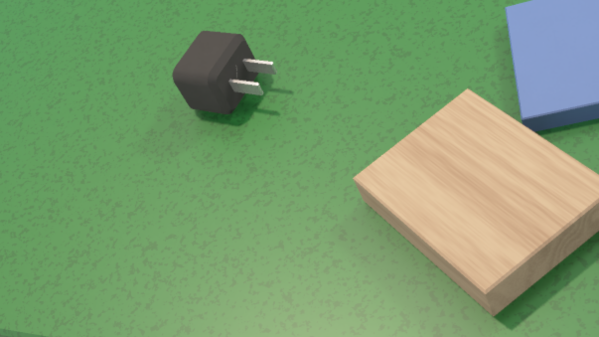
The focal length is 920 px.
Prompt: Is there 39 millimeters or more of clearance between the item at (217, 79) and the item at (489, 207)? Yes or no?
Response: Yes

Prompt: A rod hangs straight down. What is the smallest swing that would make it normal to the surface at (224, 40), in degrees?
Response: 2

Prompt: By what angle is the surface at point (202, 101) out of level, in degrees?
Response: 90

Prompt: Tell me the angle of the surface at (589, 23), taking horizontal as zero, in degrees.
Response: 0

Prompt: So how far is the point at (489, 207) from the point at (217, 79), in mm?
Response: 143

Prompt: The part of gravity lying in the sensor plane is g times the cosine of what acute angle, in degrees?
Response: 44

